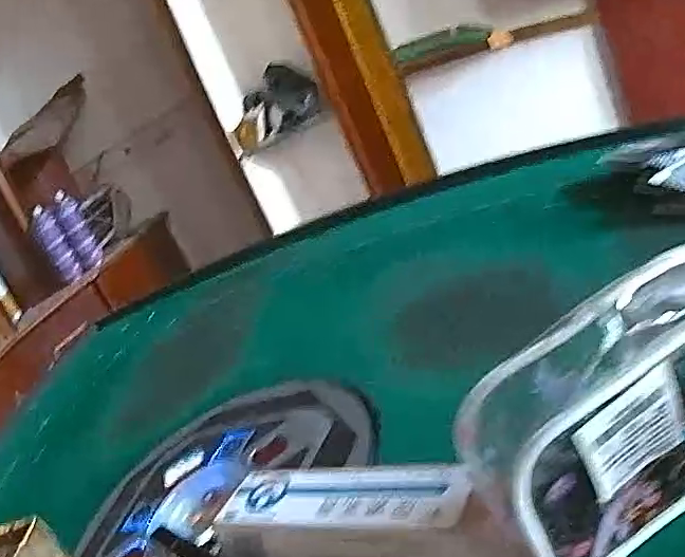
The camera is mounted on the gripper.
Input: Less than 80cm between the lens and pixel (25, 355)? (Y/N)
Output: N
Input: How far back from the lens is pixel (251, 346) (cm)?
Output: 47.4
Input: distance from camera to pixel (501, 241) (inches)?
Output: 17.4
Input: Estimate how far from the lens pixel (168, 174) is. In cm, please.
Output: 186.0
